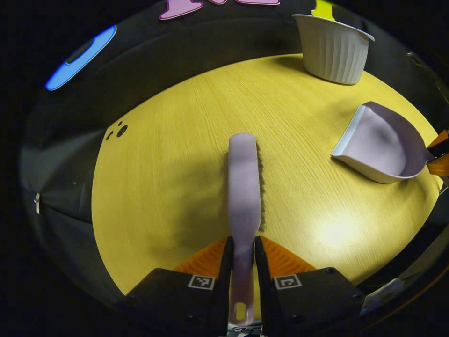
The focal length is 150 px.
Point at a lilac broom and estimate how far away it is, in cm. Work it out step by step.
Pixel: (244, 187)
Endpoints: (230, 229), (258, 229)
Span in the image = 258 - 230 = 28 px
True span ≈ 2.6 cm
Depth = focal length · true span / span in the image = 150 · 2.6 / 28 = 13.9 cm
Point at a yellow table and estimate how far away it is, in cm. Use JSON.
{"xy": [165, 178], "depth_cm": 23.6}
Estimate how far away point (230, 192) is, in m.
0.145
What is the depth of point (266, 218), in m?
0.180
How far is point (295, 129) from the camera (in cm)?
23.1
